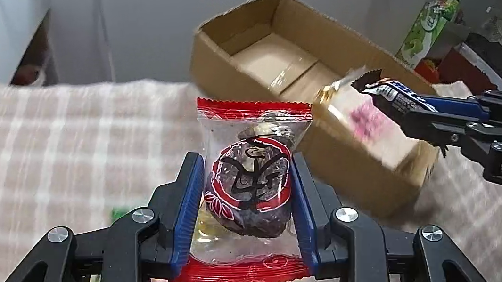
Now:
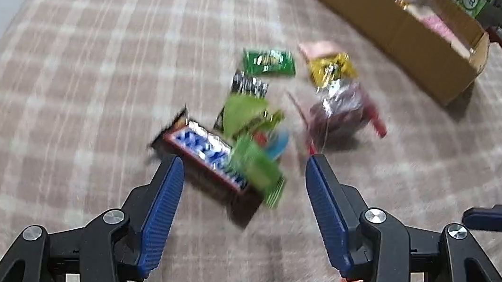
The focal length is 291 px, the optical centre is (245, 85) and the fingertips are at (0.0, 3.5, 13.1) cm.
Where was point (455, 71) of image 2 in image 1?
[389, 186]
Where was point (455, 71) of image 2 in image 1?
[389, 185]
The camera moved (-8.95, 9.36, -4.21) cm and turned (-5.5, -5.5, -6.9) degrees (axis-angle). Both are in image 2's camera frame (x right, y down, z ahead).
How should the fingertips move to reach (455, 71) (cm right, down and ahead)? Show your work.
Match in image 1: (389, 186)
Lens distortion: too large to triangulate
Estimated depth ≈ 24.4 cm
Right of the camera ≈ 21.9 cm
Down from the camera ≈ -1.5 cm
Offset = (right, down, depth) - fingertips = (21.9, -1.5, 24.4) - (0.0, 3.5, 13.1) = (21.9, -5.0, 11.3) cm
Is that point where the fingertips would close? no
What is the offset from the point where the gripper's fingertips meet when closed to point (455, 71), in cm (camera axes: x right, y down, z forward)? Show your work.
Match in image 1: (389, 185)
Lens distortion: too large to triangulate
Estimated depth ≈ 24.4 cm
Right of the camera ≈ 21.9 cm
Down from the camera ≈ -1.5 cm
Offset = (right, down, depth) - fingertips = (21.9, -1.5, 24.4) - (0.0, 3.5, 13.1) = (21.9, -5.0, 11.3) cm
Is that point where the fingertips would close? no
